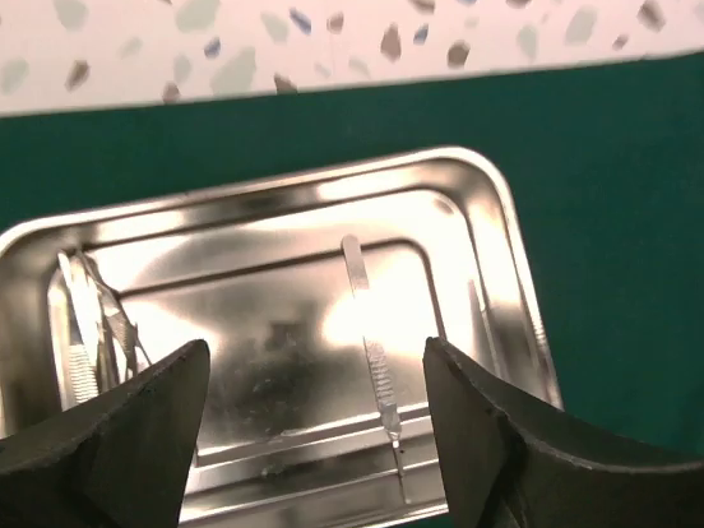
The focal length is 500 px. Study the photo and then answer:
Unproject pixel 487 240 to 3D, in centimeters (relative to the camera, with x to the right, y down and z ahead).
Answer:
(6.9, -1.2, 25.4)

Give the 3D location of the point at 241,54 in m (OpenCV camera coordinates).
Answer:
(-0.062, -0.119, 0.279)

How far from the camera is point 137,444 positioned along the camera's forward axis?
9.3 centimetres

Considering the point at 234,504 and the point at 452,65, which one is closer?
the point at 234,504

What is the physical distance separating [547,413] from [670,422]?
0.765 feet

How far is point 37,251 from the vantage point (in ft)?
0.757

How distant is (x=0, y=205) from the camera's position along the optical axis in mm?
254

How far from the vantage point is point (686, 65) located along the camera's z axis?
30.0 centimetres

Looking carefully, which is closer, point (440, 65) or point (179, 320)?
point (179, 320)

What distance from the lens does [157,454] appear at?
103mm

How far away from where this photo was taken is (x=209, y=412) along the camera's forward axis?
25.0 cm

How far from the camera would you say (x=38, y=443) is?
0.248ft

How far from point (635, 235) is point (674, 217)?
27mm

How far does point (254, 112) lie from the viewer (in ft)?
0.897

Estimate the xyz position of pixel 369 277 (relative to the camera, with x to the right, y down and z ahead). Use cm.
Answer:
(0.9, 0.7, 26.7)

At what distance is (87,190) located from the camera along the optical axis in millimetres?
259

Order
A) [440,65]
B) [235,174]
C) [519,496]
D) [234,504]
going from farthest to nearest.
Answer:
1. [440,65]
2. [235,174]
3. [234,504]
4. [519,496]

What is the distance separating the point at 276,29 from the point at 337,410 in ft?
0.702

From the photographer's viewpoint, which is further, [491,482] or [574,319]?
[574,319]

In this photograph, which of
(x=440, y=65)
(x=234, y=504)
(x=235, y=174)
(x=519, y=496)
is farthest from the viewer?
(x=440, y=65)

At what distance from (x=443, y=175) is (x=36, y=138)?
0.216 m

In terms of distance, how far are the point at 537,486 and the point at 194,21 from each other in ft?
0.965

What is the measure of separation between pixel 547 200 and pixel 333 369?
152 mm
